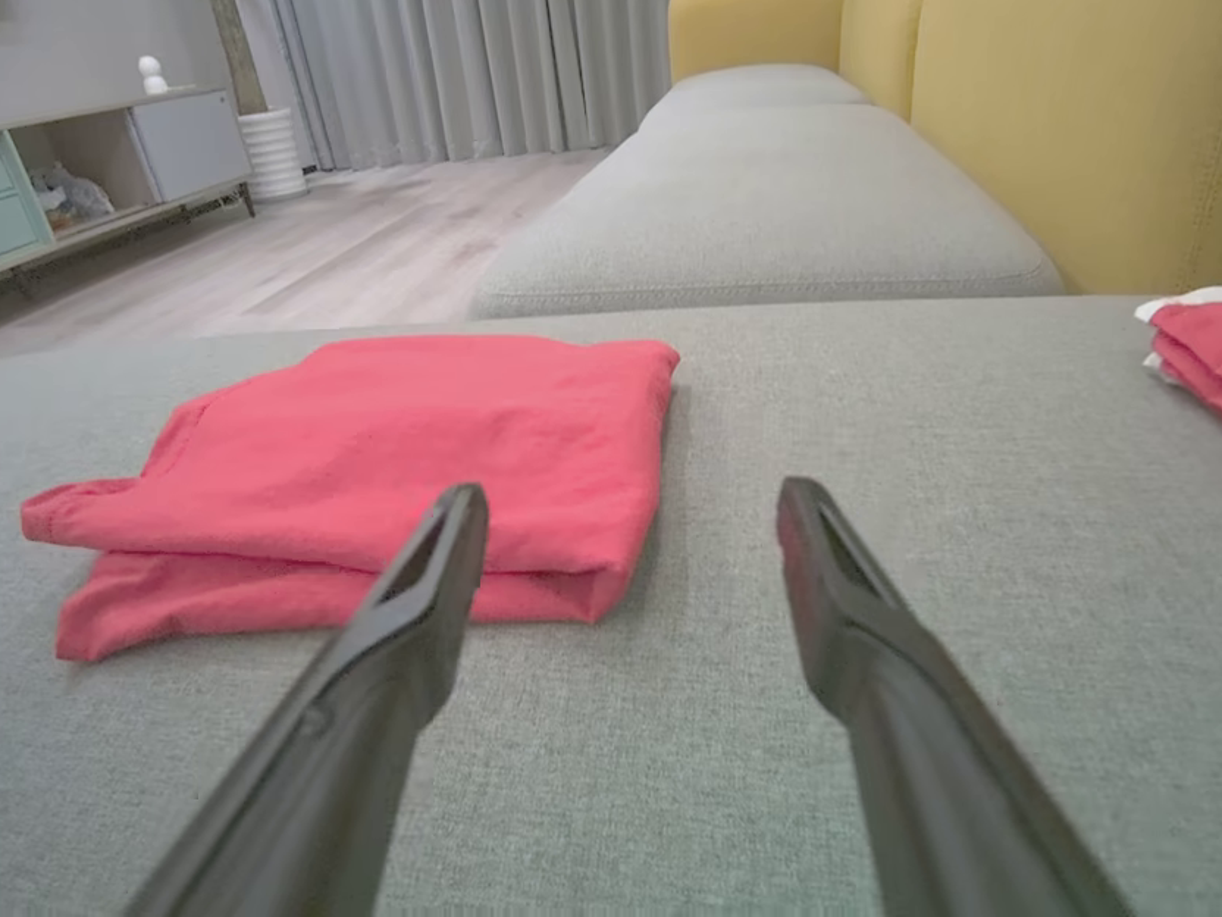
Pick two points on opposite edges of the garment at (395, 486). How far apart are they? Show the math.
Physical size ≈ 22.5 cm
Edges: (22, 516), (662, 466)
Size in the image = √((662 − 22)² + (516 − 466)²) = 642 px
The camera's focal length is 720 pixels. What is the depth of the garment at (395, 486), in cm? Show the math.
Depth = focal length × physical size / size in the image = 720 × 22.5 / 642 = 25.2 cm
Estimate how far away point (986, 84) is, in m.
0.957
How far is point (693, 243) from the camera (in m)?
0.671
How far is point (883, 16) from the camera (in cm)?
166.8
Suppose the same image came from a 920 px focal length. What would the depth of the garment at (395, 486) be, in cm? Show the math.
Depth = focal length × physical size / size in the image = 920 × 22.5 / 642 = 32.2 cm
